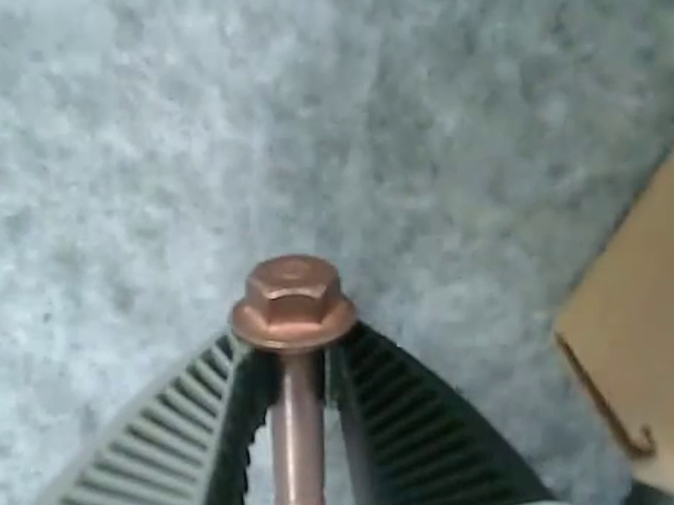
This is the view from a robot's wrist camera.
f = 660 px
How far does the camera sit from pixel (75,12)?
12.3 centimeters
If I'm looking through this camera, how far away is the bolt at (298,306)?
10.9 centimeters
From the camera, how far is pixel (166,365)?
14.8 centimeters
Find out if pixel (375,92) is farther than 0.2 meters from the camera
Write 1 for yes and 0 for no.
0
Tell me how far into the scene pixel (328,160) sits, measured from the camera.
13.5 centimeters
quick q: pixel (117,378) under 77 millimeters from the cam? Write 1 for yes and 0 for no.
0
